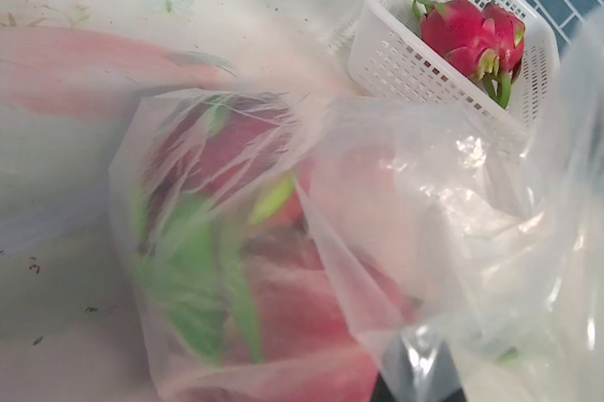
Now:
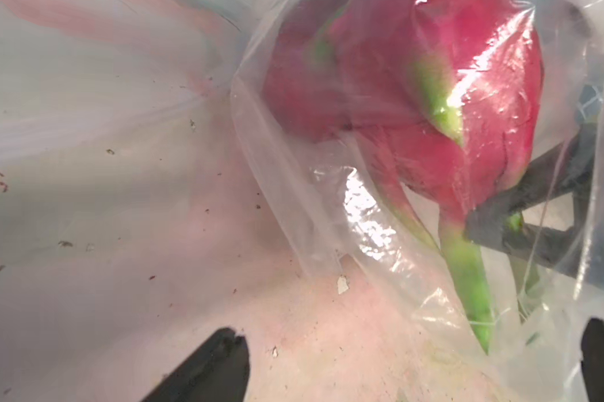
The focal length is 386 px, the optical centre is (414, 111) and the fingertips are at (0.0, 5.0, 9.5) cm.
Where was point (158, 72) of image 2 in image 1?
[161, 136]
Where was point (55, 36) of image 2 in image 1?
[68, 123]
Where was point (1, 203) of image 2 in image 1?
[36, 281]
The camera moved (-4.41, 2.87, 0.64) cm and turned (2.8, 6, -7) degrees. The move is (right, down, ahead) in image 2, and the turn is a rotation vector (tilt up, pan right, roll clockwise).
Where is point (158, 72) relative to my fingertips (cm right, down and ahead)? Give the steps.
Same point in image 1: (161, 136)
Lens distortion: small
With the camera's turn undone = (161, 136) rotated by (-2.8, -6, 7) degrees = (96, 121)
Shift in x = 96 − 158 = -62 px
Pixels from centre = 96 − 414 = -318 px
Depth = (focal length × move right − pixels from centre × move ahead) / shift = (386 × (-4.41) − (-318) × 0.64) / (-62) = (-1702.26 − (-203.52)) / (-62) = -1498.74 / (-62) = 24.2 cm
Right of the camera ≈ -16.0 cm
Down from the camera ≈ -2.3 cm
From the fingertips = (right, down, depth) − fingertips = (-16.0, -2.3, 24.2) − (0.0, 5.0, 9.5) = (-16.0, -7.3, 14.7) cm
Between the fingers? no
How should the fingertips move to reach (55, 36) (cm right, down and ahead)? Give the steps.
Same point in image 1: (68, 123)
Lens distortion: small
With the camera's turn undone = (68, 123) rotated by (-2.8, -6, 7) degrees = (-13, 95)
Shift in x = -13 − 55 = -68 px
Pixels from centre = -13 − 414 = -427 px
Depth = (focal length × move right − pixels from centre × move ahead) / shift = (386 × (-4.41) − (-427) × 0.64) / (-68) = (-1702.26 − (-273.28)) / (-68) = -1428.98 / (-68) = 21.0 cm
Right of the camera ≈ -19.5 cm
Down from the camera ≈ -3.9 cm
From the fingertips = (right, down, depth) − fingertips = (-19.5, -3.9, 21.0) − (0.0, 5.0, 9.5) = (-19.5, -8.9, 11.5) cm
Between the fingers? no
